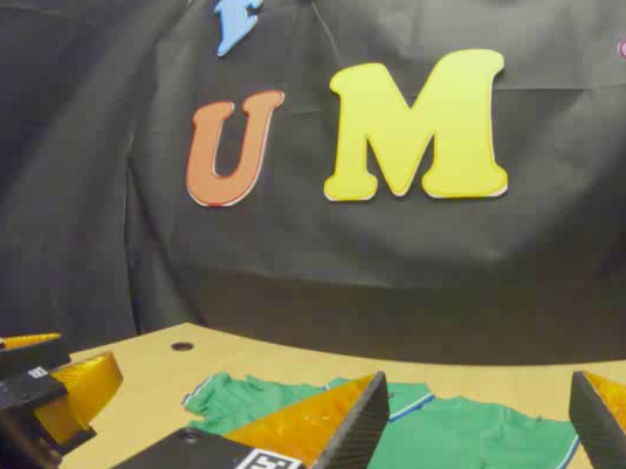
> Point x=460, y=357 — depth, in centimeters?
64.8 centimeters.
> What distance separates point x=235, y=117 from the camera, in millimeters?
909 millimeters.
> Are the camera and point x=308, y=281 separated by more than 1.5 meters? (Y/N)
N.
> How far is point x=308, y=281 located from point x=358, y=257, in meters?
0.128 meters.
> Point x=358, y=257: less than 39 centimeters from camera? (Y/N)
N.
